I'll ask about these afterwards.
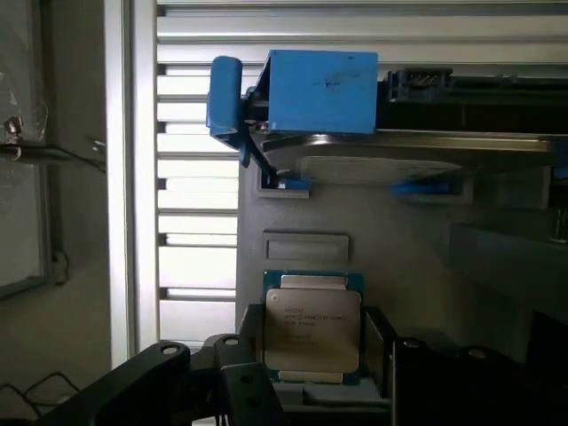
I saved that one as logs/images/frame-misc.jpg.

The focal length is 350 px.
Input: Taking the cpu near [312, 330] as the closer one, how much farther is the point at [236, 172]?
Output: About 4.0 inches.
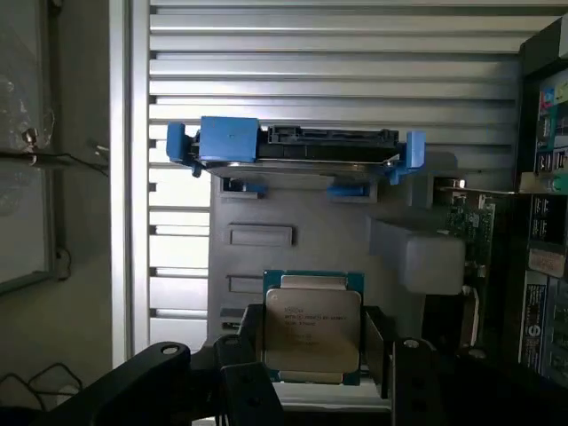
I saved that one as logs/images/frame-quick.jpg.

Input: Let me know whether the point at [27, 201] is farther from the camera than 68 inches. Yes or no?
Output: No.
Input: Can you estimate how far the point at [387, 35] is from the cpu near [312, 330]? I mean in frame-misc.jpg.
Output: About 8.0 inches.
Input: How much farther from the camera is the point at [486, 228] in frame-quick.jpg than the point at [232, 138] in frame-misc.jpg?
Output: 5.4 inches.
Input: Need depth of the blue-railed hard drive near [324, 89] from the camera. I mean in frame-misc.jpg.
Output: About 3.3 inches.
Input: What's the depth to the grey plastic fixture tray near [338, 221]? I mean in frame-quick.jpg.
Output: About 12.2 inches.
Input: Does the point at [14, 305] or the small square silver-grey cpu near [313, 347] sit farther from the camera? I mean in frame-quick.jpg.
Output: The point at [14, 305].
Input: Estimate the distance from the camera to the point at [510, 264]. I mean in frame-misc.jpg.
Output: About 6.4 inches.
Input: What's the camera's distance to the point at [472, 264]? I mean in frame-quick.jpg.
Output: About 9.5 inches.
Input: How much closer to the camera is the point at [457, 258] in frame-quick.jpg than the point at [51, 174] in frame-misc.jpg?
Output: 35.6 inches.
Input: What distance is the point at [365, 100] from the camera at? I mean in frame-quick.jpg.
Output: About 12.3 inches.
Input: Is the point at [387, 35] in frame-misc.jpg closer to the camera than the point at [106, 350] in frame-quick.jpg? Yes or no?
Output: Yes.
